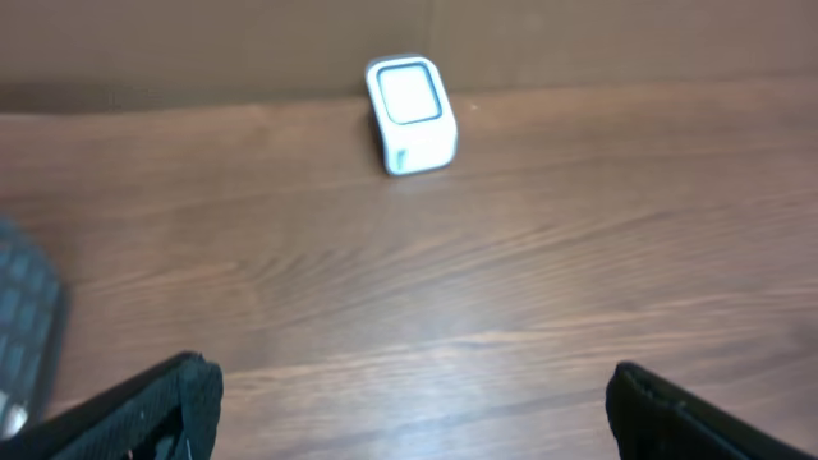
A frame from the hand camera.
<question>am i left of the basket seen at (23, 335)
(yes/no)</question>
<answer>No.</answer>
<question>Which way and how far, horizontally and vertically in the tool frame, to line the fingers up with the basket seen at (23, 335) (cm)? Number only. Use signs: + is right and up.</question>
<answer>(-30.3, -14.3)</answer>
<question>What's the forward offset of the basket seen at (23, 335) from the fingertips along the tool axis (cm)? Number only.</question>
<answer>18.2</answer>
